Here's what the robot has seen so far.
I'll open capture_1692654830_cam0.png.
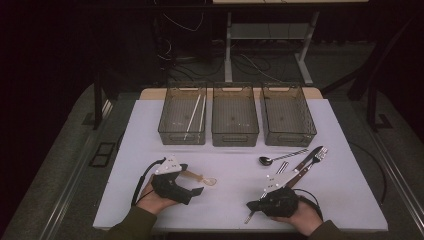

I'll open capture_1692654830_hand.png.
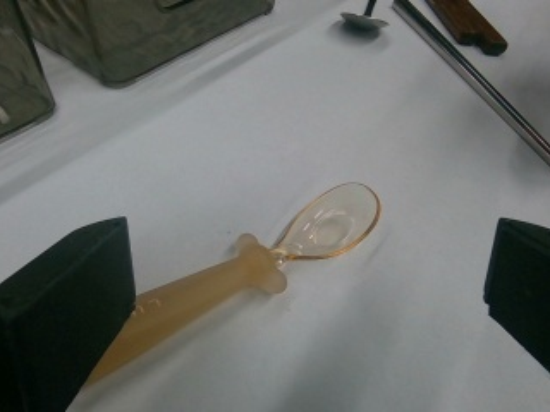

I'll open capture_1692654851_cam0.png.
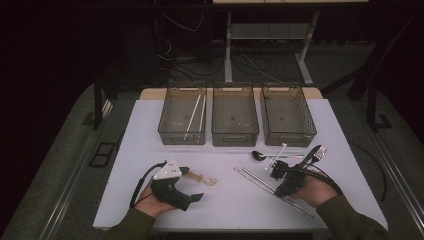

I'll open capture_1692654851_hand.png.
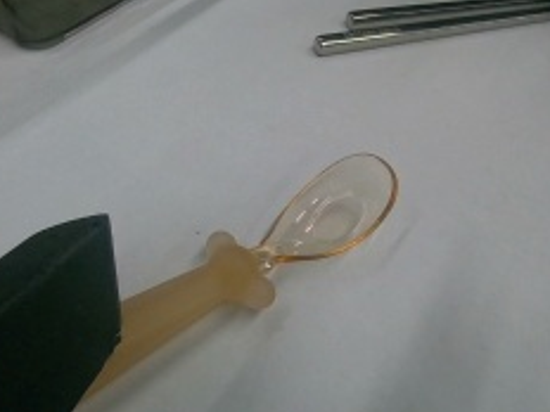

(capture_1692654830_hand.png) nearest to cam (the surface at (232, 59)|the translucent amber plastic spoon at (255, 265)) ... translucent amber plastic spoon at (255, 265)
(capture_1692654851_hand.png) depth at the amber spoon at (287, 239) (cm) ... 16.1
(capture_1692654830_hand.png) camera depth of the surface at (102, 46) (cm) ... 18.3
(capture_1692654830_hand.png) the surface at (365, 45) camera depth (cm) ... 26.9
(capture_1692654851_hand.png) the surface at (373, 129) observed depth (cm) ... 19.5
